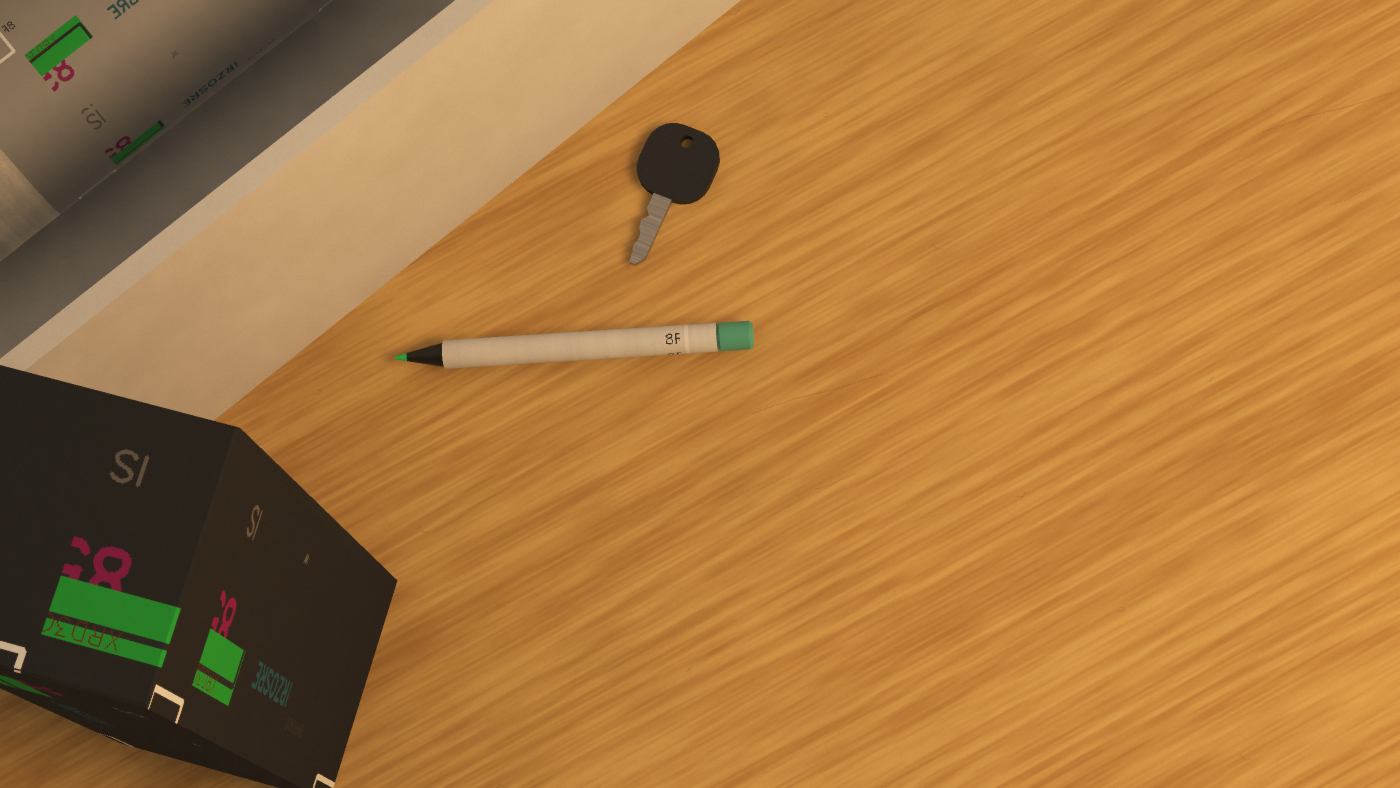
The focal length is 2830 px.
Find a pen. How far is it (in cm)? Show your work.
Position in the image: (586, 345)
Opposite edges: (395, 357), (753, 334)
Apparent size = √((753 - 395)² + (357 - 334)²) = 359 px
True size ≈ 11.0 cm
Depth = focal length · true size / apparent size = 2830 · 11.0 / 359 = 86.7 cm
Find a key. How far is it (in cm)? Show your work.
Position in the image: (672, 176)
Opposite edges: (631, 264), (694, 129)
Apparent size = √((694 - 631)² + (264 - 129)²) = 149 px
True size ≈ 4.7 cm
Depth = focal length · true size / apparent size = 2830 · 4.7 / 149 = 89.3 cm
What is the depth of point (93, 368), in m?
0.78
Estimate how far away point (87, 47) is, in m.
0.82
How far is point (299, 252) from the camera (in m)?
0.81
